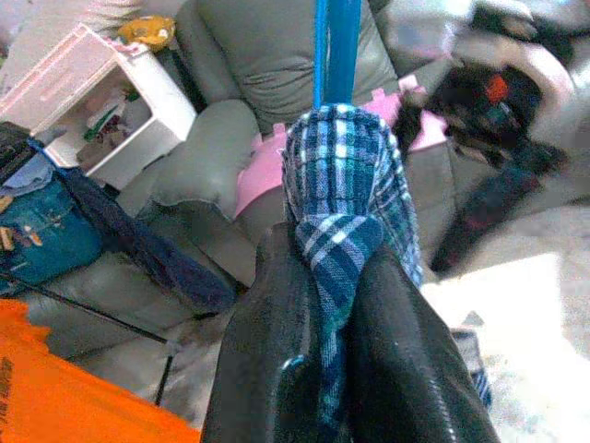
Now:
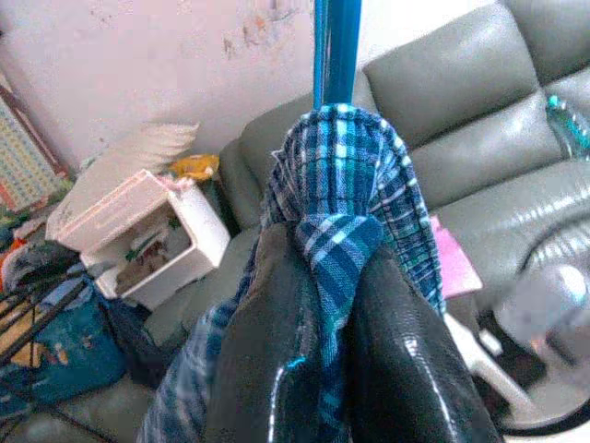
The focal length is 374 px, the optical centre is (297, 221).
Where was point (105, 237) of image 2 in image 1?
[54, 111]
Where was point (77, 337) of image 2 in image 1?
[46, 218]
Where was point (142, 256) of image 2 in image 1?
[101, 133]
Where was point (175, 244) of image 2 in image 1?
[135, 117]
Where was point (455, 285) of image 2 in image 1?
[432, 139]
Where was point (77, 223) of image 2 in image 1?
[17, 94]
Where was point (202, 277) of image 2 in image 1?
[169, 152]
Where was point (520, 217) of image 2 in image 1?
hidden
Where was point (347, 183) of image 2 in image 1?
moved
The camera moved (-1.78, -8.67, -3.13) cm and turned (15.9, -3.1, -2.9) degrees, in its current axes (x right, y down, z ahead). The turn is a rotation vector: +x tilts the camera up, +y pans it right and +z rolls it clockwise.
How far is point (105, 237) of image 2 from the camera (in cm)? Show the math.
Match in image 1: (54, 111)
Lens distortion: small
With the camera's turn undone = (54, 111) rotated by (-15.9, 3.1, 2.9) degrees = (94, 209)
Shift in y = 209 - 237 = -28 px
Pixels from centre = 209 - 221 = -12 px
Depth = (focal length · move down - pixels from centre · move ahead) / shift = (374 · (-8.67) - (-12) · (-3.13)) / (-28) = (-3242.58 - 37.56) / (-28) = -3280.14 / (-28) = 117.1 cm
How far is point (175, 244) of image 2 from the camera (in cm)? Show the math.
Match in image 1: (135, 117)
Lens distortion: small
With the camera's turn undone = (135, 117) rotated by (-15.9, 3.1, 2.9) degrees = (167, 217)
Shift in y = 217 - 244 = -27 px
Pixels from centre = 217 - 221 = -4 px
Depth = (focal length · move down - pixels from centre · move ahead) / shift = (374 · (-8.67) - (-4) · (-3.13)) / (-27) = (-3242.58 - 12.52) / (-27) = -3255.1 / (-27) = 120.6 cm
